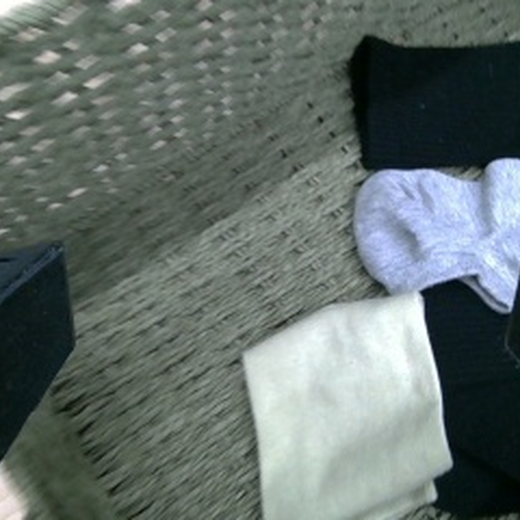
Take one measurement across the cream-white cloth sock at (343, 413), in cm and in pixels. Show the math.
True size ≈ 7.8 cm
Edge pixels: (257, 427), (441, 399)
Size in the image = √((441 - 257)² + (427 - 399)²) = 186 px
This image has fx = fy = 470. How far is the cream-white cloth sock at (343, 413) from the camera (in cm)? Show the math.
Depth = focal length · true size / size in the image = 470 · 7.8 / 186 = 19.7 cm
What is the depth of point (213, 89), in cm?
20.6
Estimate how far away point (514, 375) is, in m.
0.21
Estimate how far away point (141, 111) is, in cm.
18.9
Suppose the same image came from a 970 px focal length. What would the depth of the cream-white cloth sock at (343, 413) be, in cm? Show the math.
Depth = focal length · true size / size in the image = 970 · 7.8 / 186 = 40.7 cm
